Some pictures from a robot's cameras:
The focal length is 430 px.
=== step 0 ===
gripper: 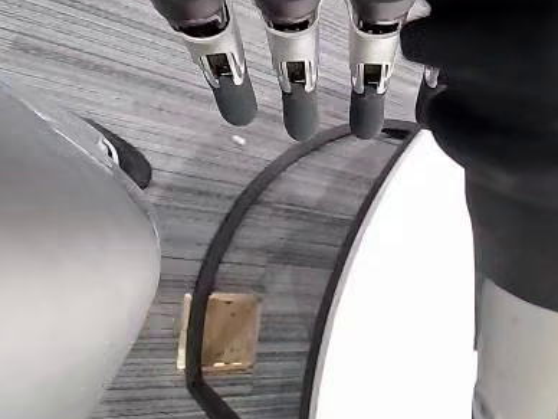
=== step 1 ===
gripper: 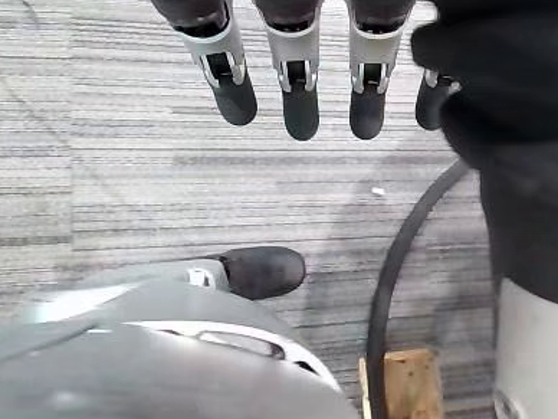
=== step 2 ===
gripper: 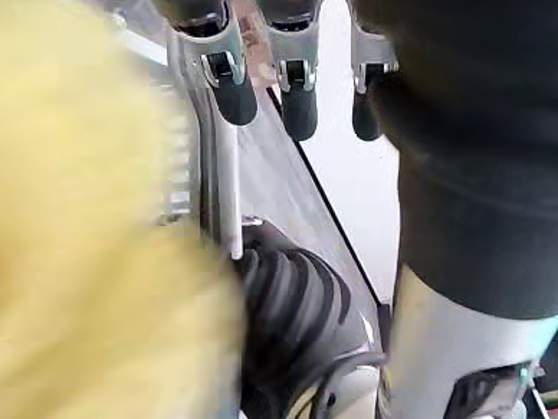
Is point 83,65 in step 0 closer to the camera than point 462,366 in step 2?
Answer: No
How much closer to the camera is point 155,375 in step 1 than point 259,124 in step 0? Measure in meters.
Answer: 0.545 meters
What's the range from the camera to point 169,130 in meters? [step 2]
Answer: 0.156 meters
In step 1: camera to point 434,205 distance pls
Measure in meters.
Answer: 0.605 meters
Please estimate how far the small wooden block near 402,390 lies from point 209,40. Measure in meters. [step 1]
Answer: 0.522 meters
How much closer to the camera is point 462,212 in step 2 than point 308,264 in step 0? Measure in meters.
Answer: 0.626 meters
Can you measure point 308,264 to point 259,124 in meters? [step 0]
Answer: 0.224 meters
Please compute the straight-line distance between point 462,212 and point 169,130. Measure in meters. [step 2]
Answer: 0.119 meters
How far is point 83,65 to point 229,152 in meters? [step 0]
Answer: 0.199 meters
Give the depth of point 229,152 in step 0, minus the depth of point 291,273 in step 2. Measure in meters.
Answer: 0.519 meters
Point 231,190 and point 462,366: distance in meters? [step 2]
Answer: 0.110 meters
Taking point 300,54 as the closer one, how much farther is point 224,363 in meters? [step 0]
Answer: 0.466 meters
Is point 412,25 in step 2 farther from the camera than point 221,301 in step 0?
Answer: No
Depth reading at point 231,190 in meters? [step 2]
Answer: 0.164 meters
